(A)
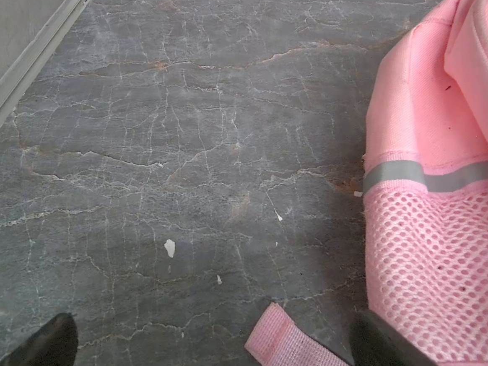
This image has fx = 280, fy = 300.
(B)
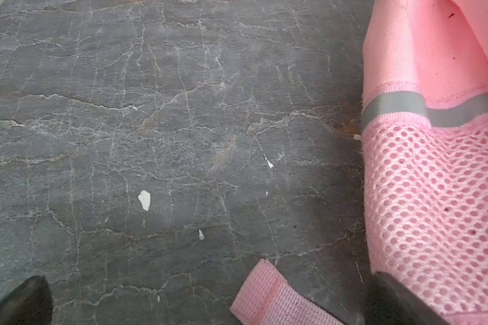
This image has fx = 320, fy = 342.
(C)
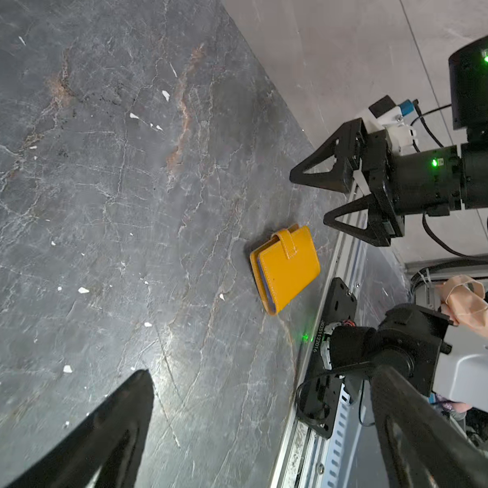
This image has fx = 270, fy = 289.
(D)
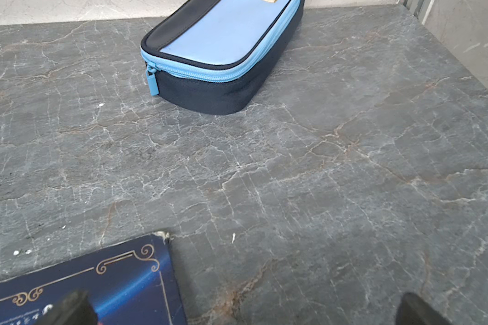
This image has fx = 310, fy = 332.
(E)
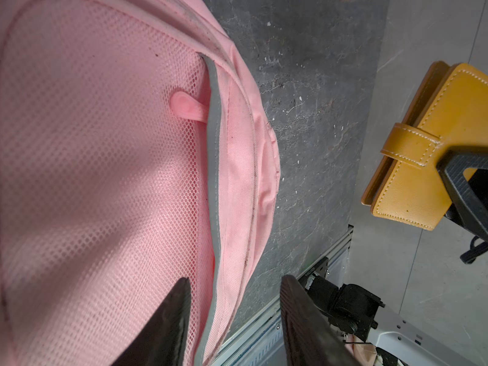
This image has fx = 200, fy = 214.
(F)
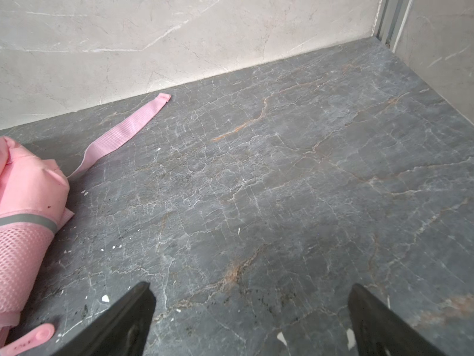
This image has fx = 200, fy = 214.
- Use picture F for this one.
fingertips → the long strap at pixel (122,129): 0.321 meters
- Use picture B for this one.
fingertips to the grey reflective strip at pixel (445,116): 0.101 meters to the right / 0.028 meters up / 0.058 meters forward
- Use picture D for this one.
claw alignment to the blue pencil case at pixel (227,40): 0.013 meters to the left / 0.027 meters up
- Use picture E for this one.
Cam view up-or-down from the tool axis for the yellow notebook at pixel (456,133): up
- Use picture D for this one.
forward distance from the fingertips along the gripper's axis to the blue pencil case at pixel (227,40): 0.226 meters
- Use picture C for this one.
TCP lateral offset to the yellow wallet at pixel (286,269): 0.031 meters to the right
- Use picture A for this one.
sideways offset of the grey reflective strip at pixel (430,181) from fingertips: 0.102 meters to the right
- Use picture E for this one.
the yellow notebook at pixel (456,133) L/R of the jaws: right
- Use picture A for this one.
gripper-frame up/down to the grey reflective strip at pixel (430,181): 0.026 meters up
